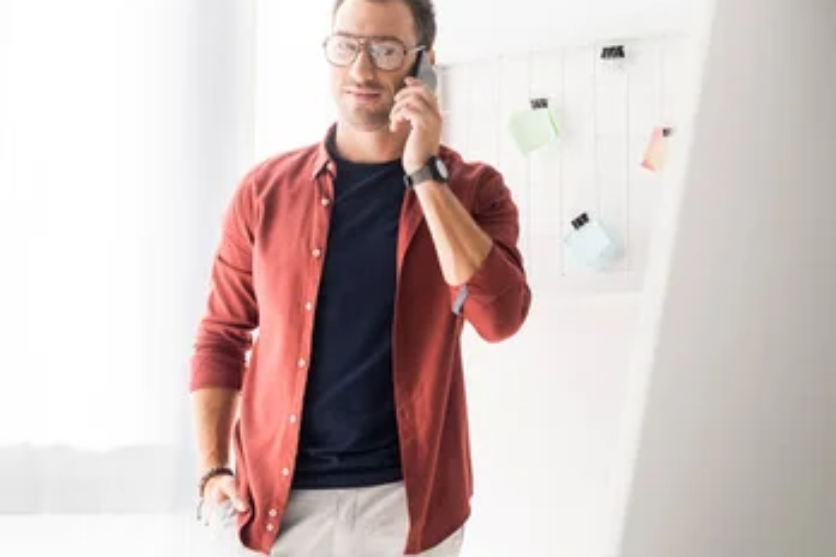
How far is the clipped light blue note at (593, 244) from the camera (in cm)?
279.5
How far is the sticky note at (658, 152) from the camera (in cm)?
276.0
